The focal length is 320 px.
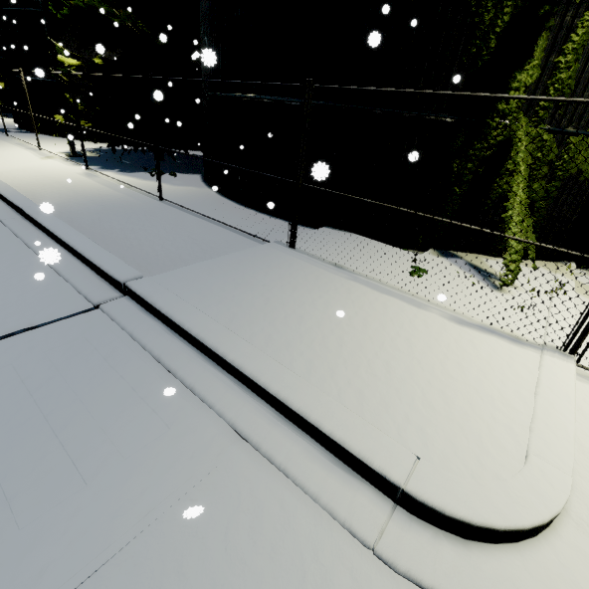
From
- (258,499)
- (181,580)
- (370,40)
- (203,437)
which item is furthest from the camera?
(370,40)

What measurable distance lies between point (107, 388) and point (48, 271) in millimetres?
3230

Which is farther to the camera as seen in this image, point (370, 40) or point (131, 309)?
point (131, 309)

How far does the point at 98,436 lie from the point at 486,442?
3.46 meters

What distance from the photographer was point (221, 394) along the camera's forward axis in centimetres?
330

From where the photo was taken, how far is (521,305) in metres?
5.43

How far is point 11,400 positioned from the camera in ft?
10.1

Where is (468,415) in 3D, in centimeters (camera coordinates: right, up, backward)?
(171, -119, -314)

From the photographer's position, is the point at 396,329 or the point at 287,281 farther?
the point at 287,281

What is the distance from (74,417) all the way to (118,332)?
129 cm

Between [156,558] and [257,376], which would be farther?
[257,376]

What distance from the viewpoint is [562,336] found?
459 cm

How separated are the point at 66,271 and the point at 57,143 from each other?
16.7 meters

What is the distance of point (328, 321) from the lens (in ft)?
14.3

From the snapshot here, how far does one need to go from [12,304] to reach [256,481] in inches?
164

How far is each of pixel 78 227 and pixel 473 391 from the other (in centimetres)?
854

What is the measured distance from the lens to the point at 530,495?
8.09 feet

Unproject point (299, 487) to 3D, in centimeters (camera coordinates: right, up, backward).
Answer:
(4, -155, -259)

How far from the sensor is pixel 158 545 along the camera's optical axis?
2206 mm

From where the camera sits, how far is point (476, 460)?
107 inches

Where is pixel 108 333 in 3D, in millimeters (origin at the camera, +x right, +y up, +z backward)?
(-2340, -493, -4048)

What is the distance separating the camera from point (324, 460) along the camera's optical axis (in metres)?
2.78

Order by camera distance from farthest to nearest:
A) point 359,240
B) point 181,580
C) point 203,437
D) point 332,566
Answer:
point 359,240, point 203,437, point 332,566, point 181,580
